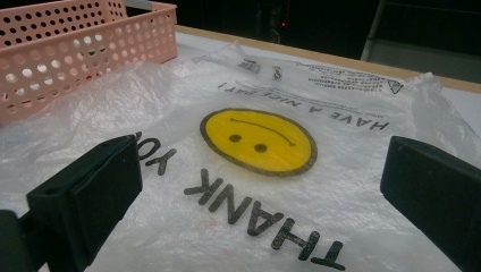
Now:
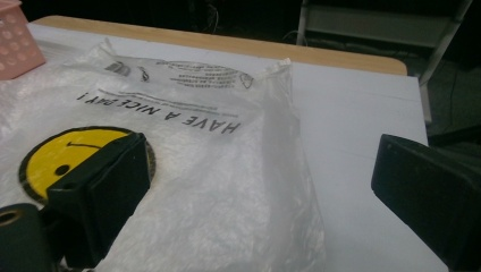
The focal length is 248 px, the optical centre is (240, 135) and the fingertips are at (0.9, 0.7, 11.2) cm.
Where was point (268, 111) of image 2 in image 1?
[419, 115]
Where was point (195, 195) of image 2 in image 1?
[363, 174]
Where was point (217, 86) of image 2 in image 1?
[362, 89]
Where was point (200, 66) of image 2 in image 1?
[340, 71]
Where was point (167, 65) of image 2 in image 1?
[307, 67]
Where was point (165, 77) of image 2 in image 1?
[302, 77]
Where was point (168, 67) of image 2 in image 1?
[308, 69]
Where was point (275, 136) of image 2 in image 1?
[430, 137]
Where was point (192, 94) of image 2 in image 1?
[330, 94]
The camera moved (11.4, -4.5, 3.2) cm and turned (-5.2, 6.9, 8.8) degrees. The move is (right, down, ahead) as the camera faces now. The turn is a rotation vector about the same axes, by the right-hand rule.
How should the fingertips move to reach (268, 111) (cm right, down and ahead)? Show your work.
In image 1: (419, 115)
Lens distortion: small
With the camera's turn undone = (419, 115) rotated by (5.2, -6.9, -8.8) degrees = (373, 71)
Disparity in x = 373 − 268 = 105 px
Pixels from centre = 373 − 240 = 133 px
Depth = (focal length × move right − pixels from centre × move ahead) ÷ disparity = (248 × 11.4 − 133 × 3.2) ÷ 105 = (2827.2 − 425.6) ÷ 105 = 2401.6 ÷ 105 = 22.9 cm
Right of the camera = (x − centre x) × depth ÷ focal length = (268 − 240) × 22.9 ÷ 248 = 2.6 cm
Down from the camera = (y − centre y) × depth ÷ focal length = (111 − 135) × 22.9 ÷ 248 = -2.2 cm
From the fingertips = (right, down, depth) − fingertips = (2.6, -2.2, 22.9) − (0.9, 0.7, 11.2) = (1.7, -2.9, 11.7) cm
Would the fingertips close on that exact spot? no
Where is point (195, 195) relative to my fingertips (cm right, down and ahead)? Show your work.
In image 1: (363, 174)
Lens distortion: small
With the camera's turn undone = (363, 174) rotated by (5.2, -6.9, -8.8) degrees = (330, 134)
Disparity in x = 330 − 195 = 135 px
Pixels from centre = 330 − 240 = 90 px
Depth = (focal length × move right − pixels from centre × move ahead) ÷ disparity = (248 × 11.4 − 90 × 3.2) ÷ 135 = (2827.2 − 288) ÷ 135 = 2539.2 ÷ 135 = 18.8 cm
Right of the camera = (x − centre x) × depth ÷ focal length = (195 − 240) × 18.8 ÷ 248 = -3.4 cm
Down from the camera = (y − centre y) × depth ÷ focal length = (195 − 135) × 18.8 ÷ 248 = 4.5 cm
From the fingertips = (right, down, depth) − fingertips = (-3.4, 4.5, 18.8) − (0.9, 0.7, 11.2) = (-4.3, 3.8, 7.6) cm
Would the fingertips close on that exact spot? no
